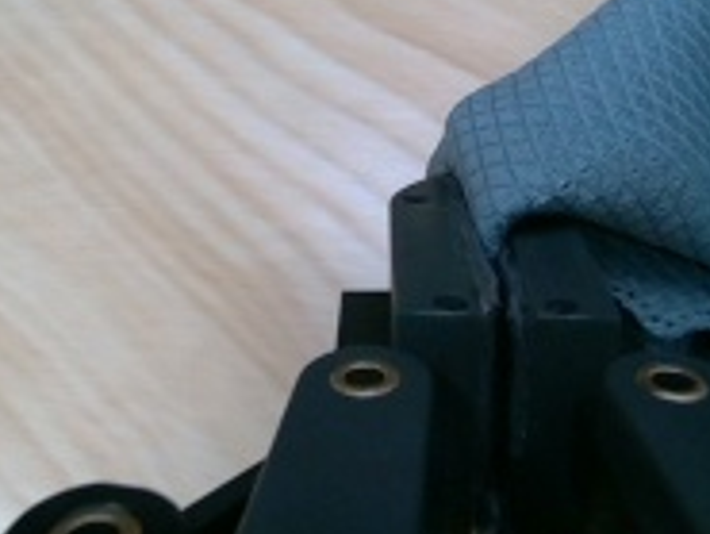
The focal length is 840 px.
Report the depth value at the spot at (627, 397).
0.069 m
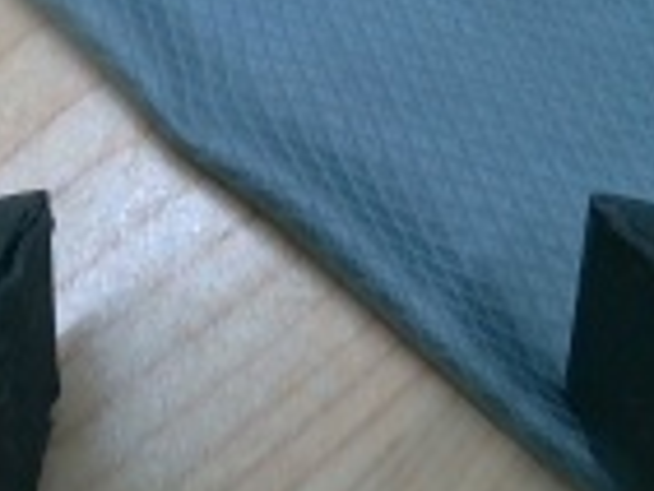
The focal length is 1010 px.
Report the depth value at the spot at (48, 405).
0.100 m
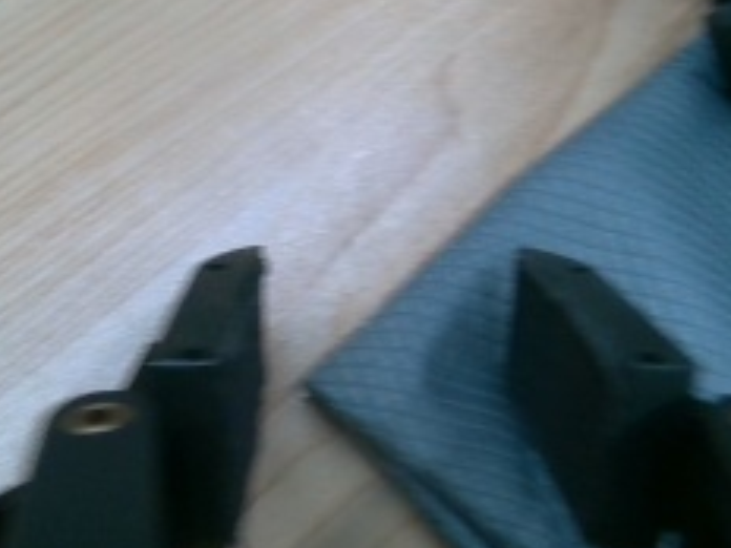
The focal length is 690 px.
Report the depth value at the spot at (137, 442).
0.064 m
